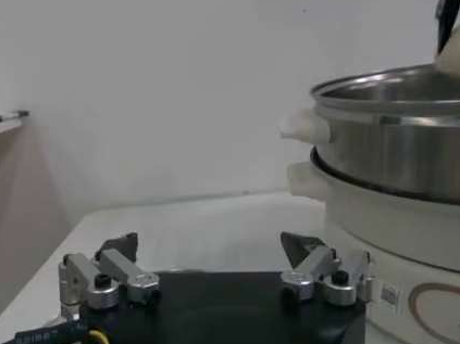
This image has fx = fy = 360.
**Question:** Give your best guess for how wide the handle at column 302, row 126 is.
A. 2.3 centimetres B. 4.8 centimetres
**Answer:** B. 4.8 centimetres

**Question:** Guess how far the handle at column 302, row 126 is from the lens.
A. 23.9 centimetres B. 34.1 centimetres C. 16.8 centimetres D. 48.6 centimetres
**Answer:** B. 34.1 centimetres

